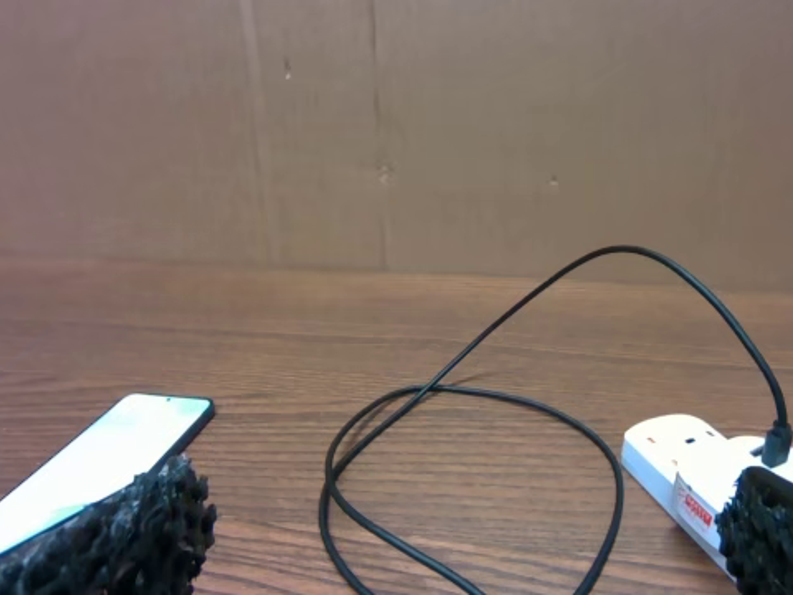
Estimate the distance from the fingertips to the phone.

14.5 in

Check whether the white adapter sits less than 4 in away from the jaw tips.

nope

